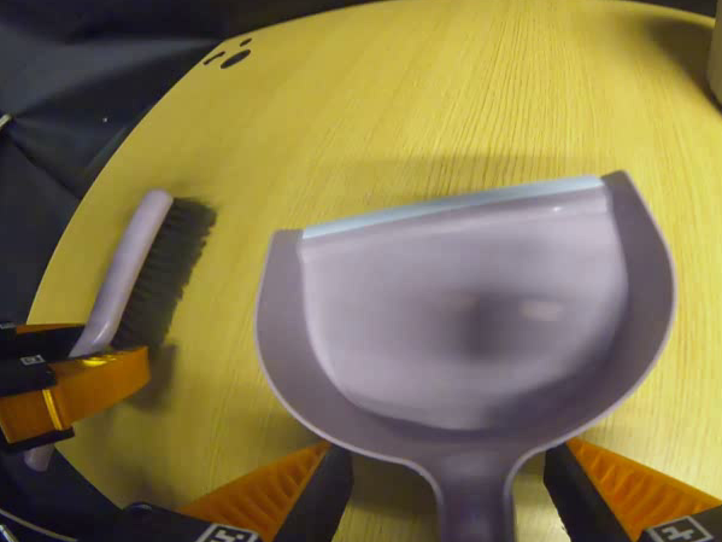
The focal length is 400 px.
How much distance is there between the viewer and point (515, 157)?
0.210 metres

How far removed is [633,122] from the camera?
18.9 centimetres

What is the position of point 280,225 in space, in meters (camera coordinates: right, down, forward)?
(-0.055, -0.034, 0.253)

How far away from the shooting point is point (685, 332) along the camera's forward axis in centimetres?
13.3

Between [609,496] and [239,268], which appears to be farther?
[239,268]

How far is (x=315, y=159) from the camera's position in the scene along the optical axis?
26.8cm

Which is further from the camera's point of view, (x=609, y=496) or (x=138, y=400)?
(x=138, y=400)

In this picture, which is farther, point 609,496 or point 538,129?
point 538,129

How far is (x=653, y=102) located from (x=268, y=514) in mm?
331

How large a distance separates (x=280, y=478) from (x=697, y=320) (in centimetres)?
19.8

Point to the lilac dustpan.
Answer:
(465,309)

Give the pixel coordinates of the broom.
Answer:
(134, 262)

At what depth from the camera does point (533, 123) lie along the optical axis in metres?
0.215

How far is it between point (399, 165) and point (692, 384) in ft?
0.719

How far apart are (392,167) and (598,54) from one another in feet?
0.681

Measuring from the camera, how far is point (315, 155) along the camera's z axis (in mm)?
270

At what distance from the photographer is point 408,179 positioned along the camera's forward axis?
9.06 inches

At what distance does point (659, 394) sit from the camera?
128 mm

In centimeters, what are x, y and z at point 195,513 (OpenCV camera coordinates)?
(-5.4, 7.7, 8.4)
